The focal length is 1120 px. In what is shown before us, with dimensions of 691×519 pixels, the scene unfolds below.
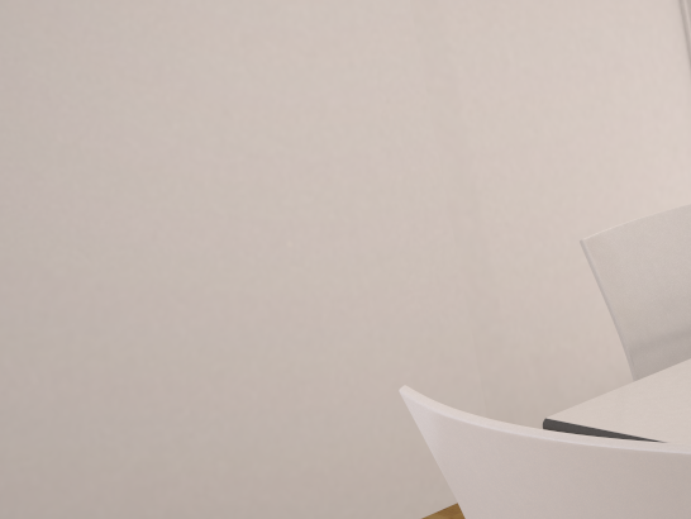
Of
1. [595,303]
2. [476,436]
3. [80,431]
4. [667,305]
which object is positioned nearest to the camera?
[476,436]

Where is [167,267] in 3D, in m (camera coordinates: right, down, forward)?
(-0.48, 0.02, 3.04)

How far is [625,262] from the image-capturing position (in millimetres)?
2257

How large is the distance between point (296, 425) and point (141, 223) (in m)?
0.75

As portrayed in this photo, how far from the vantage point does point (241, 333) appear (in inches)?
124

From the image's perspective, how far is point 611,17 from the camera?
4.15 meters

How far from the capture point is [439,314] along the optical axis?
3.52 m

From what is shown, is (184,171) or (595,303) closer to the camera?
(184,171)

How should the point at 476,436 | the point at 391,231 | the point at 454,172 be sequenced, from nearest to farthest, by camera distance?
the point at 476,436 < the point at 391,231 < the point at 454,172

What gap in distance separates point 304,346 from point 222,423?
326 millimetres

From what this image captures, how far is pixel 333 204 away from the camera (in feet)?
10.9

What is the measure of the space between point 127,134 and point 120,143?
0.10 feet

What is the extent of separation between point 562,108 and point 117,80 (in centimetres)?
175

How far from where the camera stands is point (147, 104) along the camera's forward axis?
9.84 feet

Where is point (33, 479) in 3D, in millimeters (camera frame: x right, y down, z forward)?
(-781, 547, 2866)

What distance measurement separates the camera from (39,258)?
9.38 feet

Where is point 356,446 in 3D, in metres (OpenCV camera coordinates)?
(0.03, 0.55, 3.36)

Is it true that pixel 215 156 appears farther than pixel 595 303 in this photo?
No

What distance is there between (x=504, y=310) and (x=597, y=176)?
0.65 m

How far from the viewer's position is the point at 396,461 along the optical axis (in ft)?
11.3

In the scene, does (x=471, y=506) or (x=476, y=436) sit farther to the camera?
(x=471, y=506)

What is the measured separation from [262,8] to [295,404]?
3.74 feet

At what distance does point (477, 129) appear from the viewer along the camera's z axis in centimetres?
382
